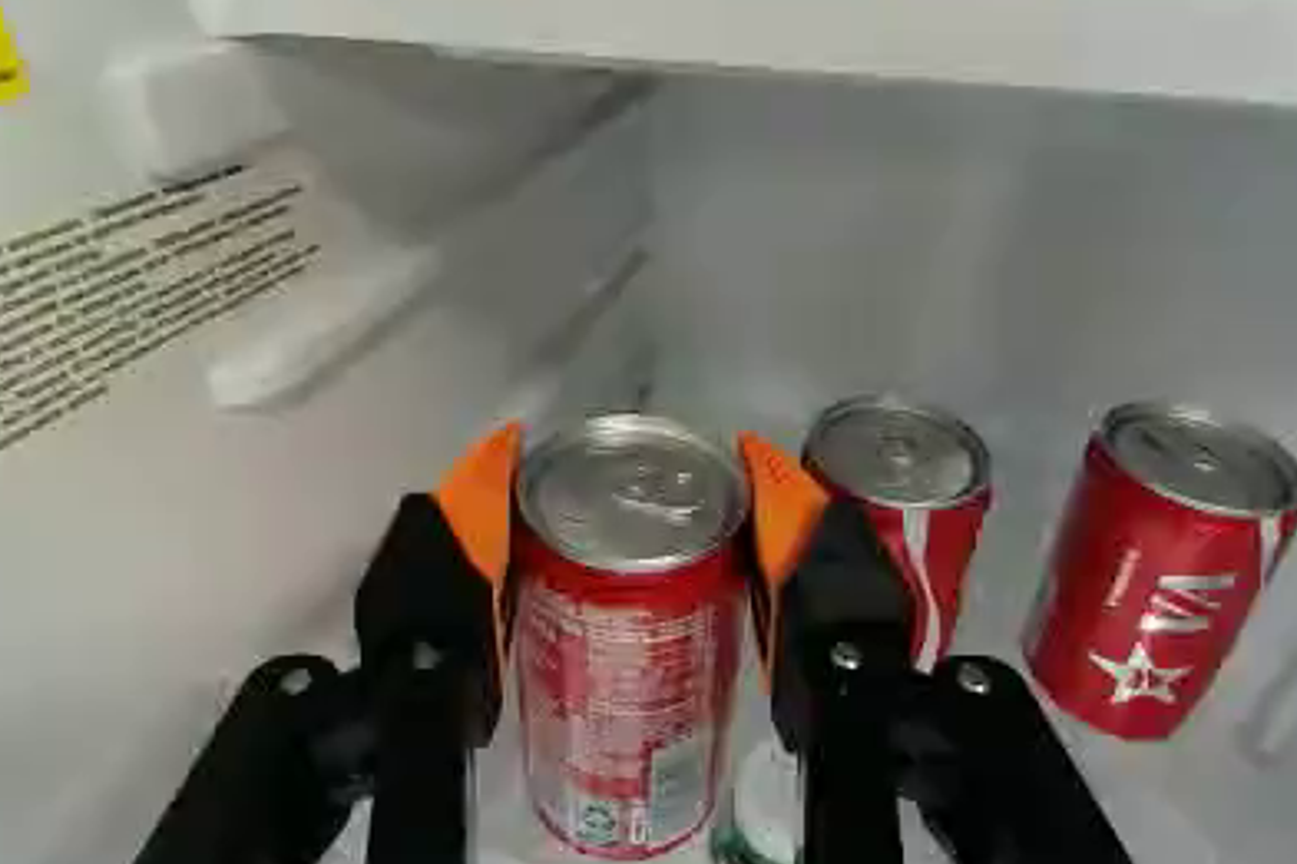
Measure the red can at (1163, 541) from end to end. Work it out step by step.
Physical size ≈ 10.9 cm
Edges: (1076, 716), (1224, 420)
Size in pixels = √((1224 − 1076)² + (716 − 420)²) = 331 px
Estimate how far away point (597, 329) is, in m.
0.36
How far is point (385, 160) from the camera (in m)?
0.20
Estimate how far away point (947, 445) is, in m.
0.24
